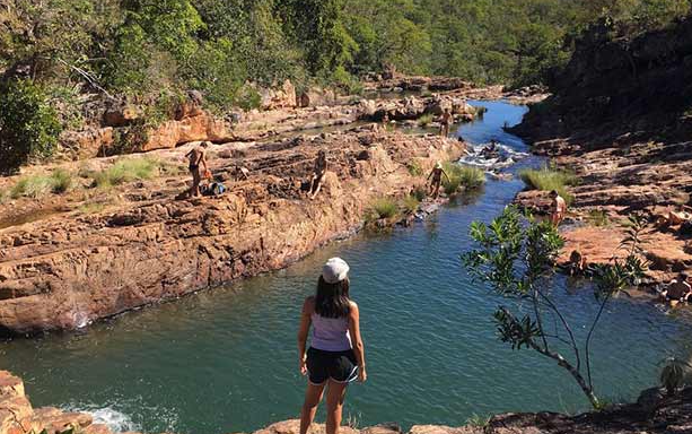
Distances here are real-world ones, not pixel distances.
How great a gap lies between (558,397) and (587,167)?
1759 centimetres

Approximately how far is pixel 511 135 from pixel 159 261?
2971 centimetres

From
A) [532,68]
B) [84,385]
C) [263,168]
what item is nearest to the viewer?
[84,385]

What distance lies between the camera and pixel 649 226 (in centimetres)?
1618

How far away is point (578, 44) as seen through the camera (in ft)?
130

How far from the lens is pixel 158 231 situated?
12390 millimetres

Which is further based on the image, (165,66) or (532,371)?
(165,66)

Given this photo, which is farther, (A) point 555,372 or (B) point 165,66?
(B) point 165,66

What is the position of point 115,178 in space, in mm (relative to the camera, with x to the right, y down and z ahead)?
(-7372, -1246, 16641)

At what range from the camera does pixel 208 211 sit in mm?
13107

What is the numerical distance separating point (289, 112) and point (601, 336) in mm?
30156

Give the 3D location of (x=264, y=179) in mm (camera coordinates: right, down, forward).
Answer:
(-2498, -1162, 16140)

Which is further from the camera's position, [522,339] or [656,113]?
[656,113]

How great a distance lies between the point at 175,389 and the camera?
8.97m

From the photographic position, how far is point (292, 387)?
9.13 metres

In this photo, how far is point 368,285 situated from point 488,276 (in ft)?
21.6

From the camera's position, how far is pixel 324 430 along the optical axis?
20.7 ft

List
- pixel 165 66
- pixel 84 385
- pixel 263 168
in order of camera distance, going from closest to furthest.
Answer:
pixel 84 385 < pixel 263 168 < pixel 165 66

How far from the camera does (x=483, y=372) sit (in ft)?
32.3

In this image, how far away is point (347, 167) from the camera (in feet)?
61.5

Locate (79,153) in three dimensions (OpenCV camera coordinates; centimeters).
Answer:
(-1006, -240, 1953)

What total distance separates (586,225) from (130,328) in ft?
44.8

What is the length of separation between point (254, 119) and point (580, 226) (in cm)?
2188
